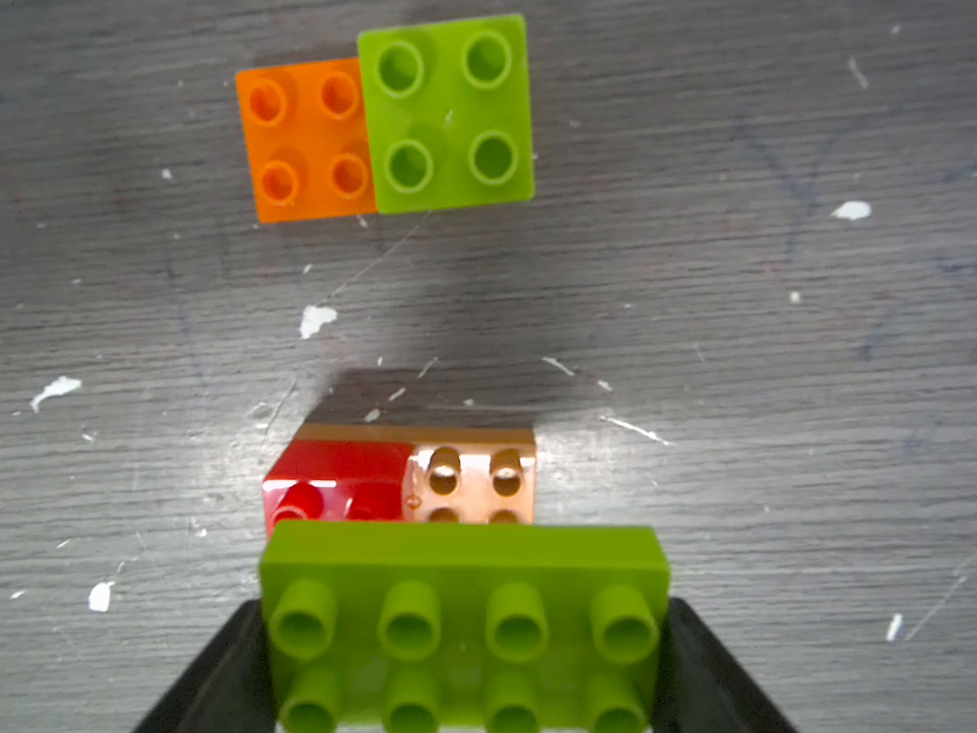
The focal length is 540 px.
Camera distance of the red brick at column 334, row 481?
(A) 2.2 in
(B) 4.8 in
(B)
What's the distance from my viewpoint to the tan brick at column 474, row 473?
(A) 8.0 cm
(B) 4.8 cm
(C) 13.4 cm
(C)
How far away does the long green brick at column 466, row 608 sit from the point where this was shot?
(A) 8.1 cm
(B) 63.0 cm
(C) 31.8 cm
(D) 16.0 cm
(A)
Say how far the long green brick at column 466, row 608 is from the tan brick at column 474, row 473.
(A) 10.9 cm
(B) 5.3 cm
(B)
